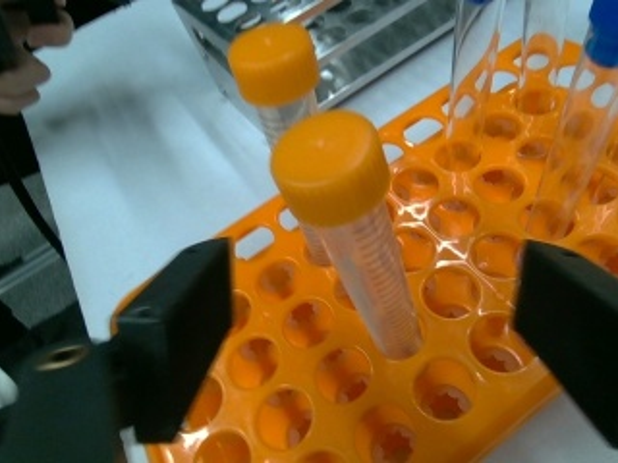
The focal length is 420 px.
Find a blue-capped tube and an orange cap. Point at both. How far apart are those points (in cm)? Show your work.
Blue-capped tube: pixel (607, 53), depth ≈ 9.9 cm
Orange cap: pixel (271, 54), depth ≈ 9.5 cm
Offset in the image plane ≈ 7.9 cm
Depth offset = 9.9 − 9.5 = 0.4 cm
Total distance = √(offset in the image plane² + depth offset²) = √(7.9² + 0.4²) = 7.9 cm
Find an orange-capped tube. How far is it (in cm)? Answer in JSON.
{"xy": [327, 163], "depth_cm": 7.1}
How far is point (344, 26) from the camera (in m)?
0.26
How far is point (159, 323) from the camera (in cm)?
6.3
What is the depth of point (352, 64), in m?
0.28
